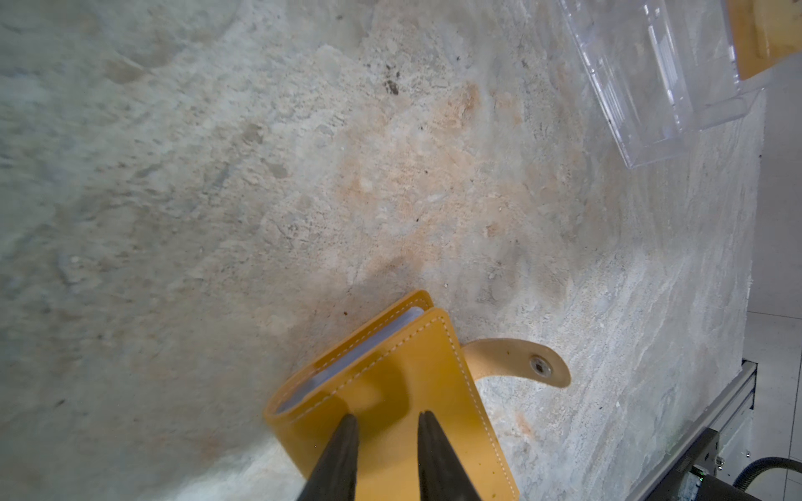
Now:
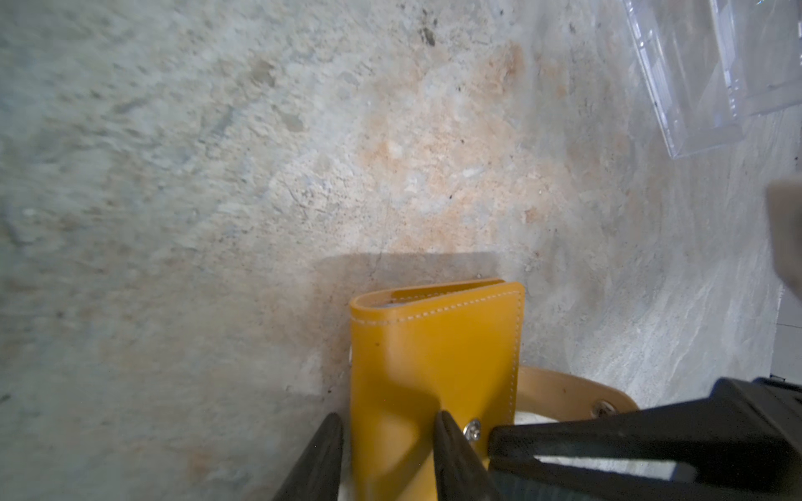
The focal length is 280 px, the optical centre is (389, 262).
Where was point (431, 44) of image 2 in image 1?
[395, 93]
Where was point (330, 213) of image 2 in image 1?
[312, 242]
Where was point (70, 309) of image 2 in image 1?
[107, 331]
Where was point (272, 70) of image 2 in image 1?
[260, 130]
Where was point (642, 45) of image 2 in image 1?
[593, 71]
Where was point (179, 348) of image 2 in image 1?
[192, 359]
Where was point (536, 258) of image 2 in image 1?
[499, 266]
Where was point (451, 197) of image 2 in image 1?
[418, 220]
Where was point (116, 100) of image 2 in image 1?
[138, 167]
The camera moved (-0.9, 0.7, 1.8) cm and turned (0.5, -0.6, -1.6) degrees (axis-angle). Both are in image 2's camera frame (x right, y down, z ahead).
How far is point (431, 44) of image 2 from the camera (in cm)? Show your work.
Match in image 1: (395, 93)
Lens distortion: small, but non-square pixels can throw off triangulation
Estimated depth ≈ 9.6 cm
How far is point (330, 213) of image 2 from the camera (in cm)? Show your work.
Match in image 1: (312, 242)
Lens distortion: small
Without the rotation = (312, 242) rotated by (-0.5, 0.6, 1.6) degrees = (316, 242)
Disparity in y = 242 − 213 = 29 px
Pixels from centre = 242 − 262 = -20 px
Depth = (focal length × move down − pixels from centre × move ahead) ÷ disparity = (280 × 0.7 − (-20) × 1.8) ÷ 29 = (196 − (-36)) ÷ 29 = 232 ÷ 29 = 8.0 cm
